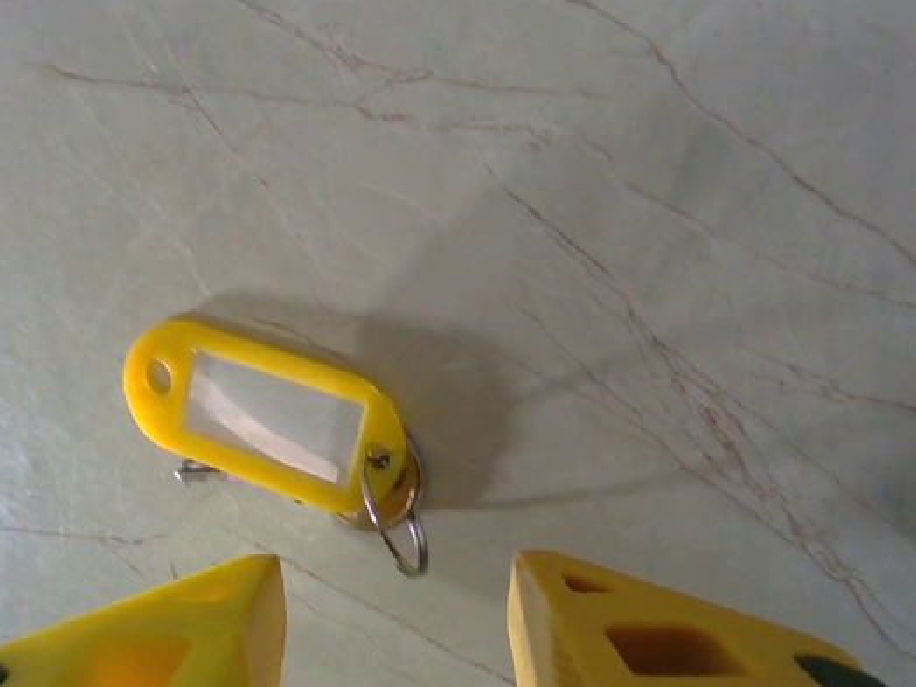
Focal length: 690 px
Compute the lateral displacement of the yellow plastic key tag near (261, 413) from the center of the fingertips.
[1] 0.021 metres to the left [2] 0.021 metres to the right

1

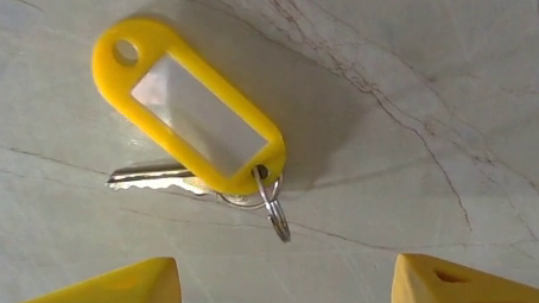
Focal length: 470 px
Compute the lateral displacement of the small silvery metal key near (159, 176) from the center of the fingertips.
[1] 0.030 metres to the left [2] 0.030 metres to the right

1

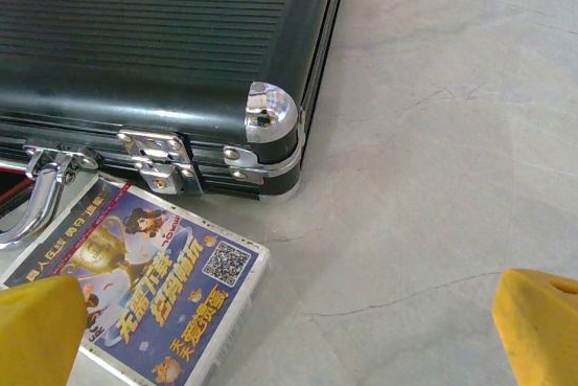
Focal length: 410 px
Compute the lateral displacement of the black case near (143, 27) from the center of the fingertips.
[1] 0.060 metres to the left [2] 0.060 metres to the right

1

